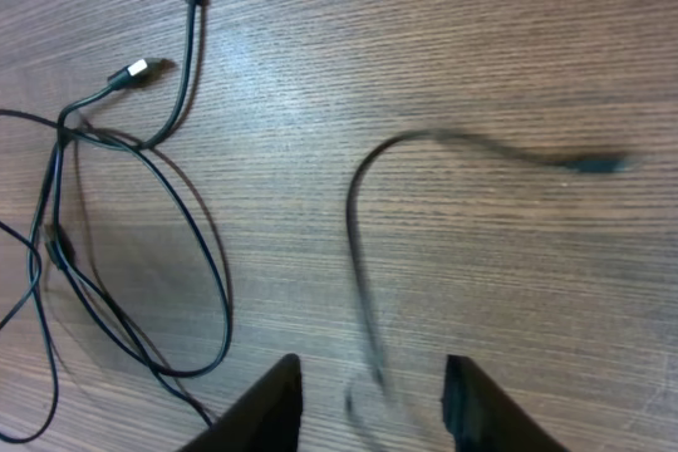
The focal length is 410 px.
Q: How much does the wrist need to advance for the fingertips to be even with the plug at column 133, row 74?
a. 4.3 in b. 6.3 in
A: b
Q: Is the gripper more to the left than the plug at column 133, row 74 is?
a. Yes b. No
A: b
